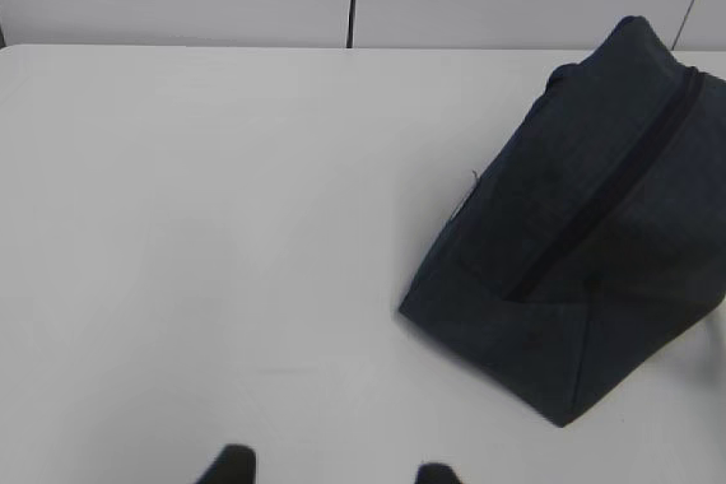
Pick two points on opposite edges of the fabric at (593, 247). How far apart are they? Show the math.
Real size ≈ 22.3 cm
Edges: (499, 381), (714, 77)
Size in the image = √((714 - 499)² + (381 - 77)²) = 372 px
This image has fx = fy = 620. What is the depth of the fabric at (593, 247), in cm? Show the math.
Distance from the camera = focal length · real size / size in the image = 620 · 22.3 / 372 = 37.2 cm
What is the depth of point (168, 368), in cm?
42.1
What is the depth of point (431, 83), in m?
0.723
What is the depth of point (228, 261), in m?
0.496
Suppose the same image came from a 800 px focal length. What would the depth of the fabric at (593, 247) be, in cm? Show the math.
Distance from the camera = focal length · real size / size in the image = 800 · 22.3 / 372 = 48.0 cm
